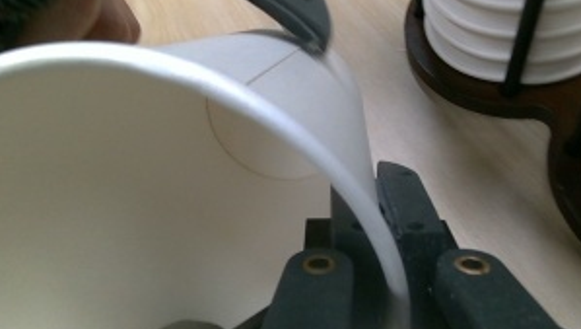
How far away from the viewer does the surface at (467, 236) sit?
It's about 16.5 centimeters away.

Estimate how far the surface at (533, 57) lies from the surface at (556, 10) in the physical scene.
2.4 centimeters

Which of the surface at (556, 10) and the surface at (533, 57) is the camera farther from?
That's the surface at (533, 57).

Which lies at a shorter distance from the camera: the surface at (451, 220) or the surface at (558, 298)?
That would be the surface at (558, 298).

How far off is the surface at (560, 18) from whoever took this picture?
14.3 centimeters, roughly.

